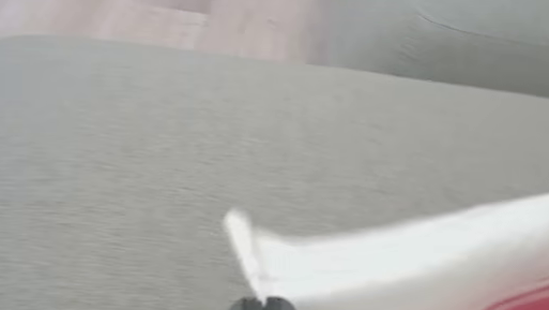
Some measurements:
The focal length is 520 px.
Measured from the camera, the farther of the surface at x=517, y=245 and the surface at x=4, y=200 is the surface at x=4, y=200.
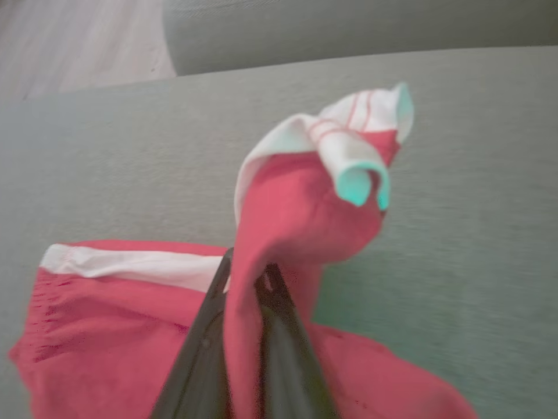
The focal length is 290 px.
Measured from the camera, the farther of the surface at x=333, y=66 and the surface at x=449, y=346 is the surface at x=333, y=66.
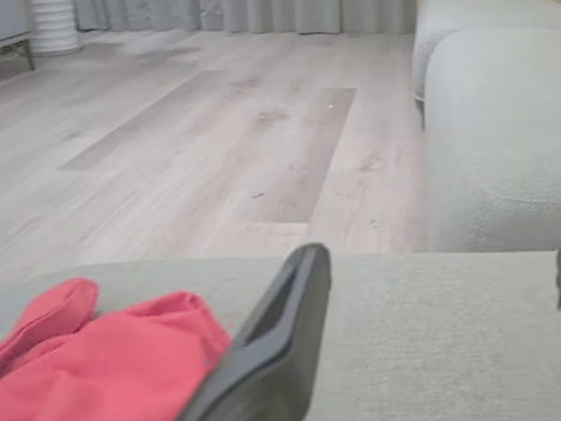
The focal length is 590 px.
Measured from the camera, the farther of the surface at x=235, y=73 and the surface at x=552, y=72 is the surface at x=235, y=73.
